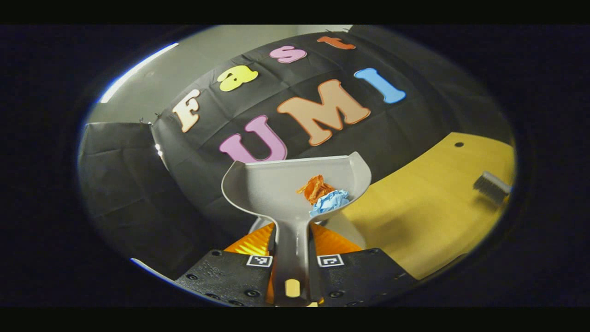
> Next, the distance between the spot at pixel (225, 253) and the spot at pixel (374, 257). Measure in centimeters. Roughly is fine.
The distance is about 9 centimeters.
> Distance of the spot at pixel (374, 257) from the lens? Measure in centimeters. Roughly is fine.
Estimated at 6 centimeters.
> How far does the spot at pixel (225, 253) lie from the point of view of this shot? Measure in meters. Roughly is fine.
Roughly 0.07 meters from the viewpoint.
